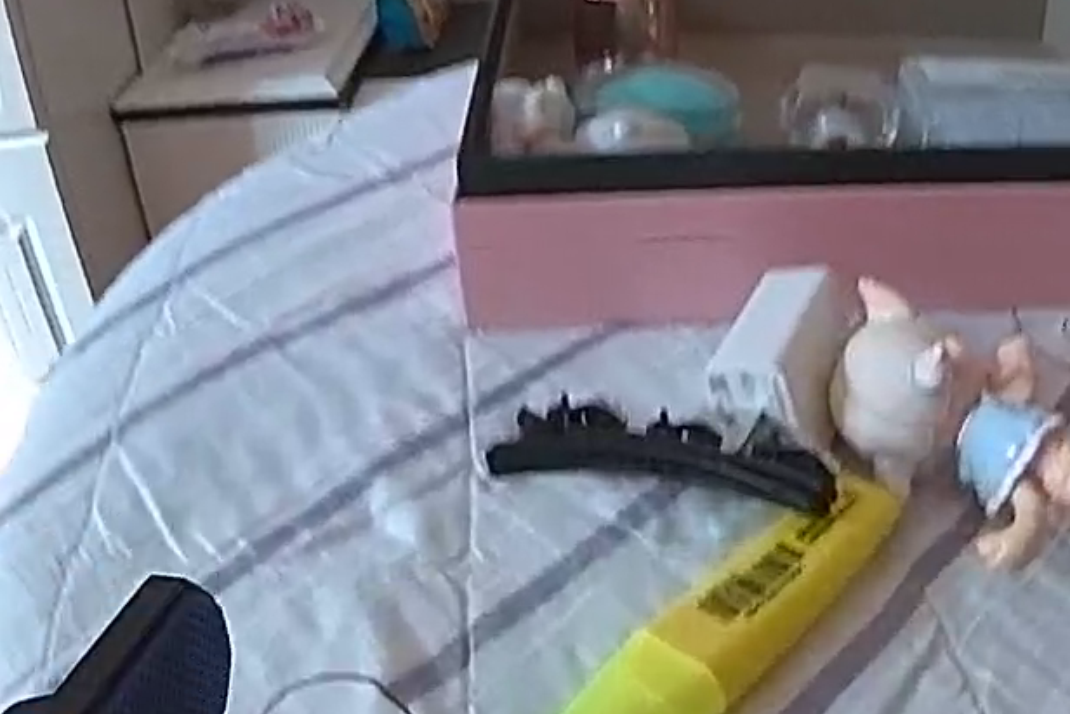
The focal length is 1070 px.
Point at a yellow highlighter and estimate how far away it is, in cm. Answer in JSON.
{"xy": [751, 610], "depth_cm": 22.7}
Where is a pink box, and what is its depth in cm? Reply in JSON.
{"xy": [1039, 219], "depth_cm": 33.1}
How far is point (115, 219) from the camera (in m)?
1.204
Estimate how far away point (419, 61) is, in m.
1.337
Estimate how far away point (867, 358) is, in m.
0.271
